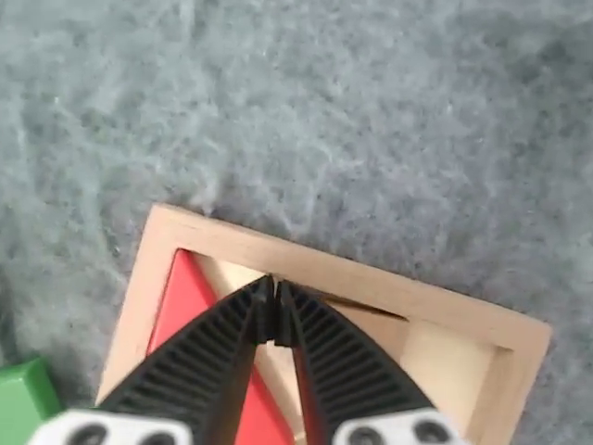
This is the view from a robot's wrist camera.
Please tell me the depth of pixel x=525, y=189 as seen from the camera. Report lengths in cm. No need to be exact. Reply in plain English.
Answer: Pixel x=525, y=189 sits about 13 cm away.
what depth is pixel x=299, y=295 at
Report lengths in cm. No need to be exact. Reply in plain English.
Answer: Its depth is about 12 cm.
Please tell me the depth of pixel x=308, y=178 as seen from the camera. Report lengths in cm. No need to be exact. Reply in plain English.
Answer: Pixel x=308, y=178 sits about 13 cm away.
